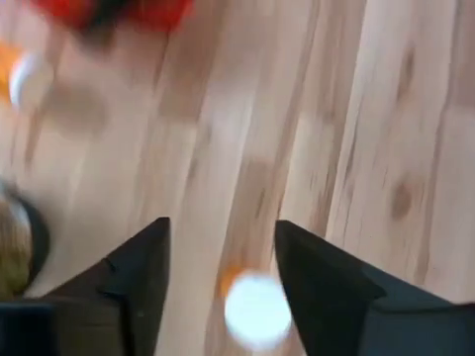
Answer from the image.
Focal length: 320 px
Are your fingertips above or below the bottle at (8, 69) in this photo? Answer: In the photo, the fingertips are below the bottle at (8, 69).
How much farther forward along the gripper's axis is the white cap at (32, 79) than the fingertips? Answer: Estimated 17 centimeters.
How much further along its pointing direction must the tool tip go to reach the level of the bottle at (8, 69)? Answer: Estimated 16 centimeters.
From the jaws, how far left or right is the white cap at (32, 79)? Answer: 14 centimeters left or so.
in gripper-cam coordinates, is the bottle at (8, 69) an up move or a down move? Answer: Shift up, then it points at the bottle at (8, 69).
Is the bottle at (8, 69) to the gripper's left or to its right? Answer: Left!
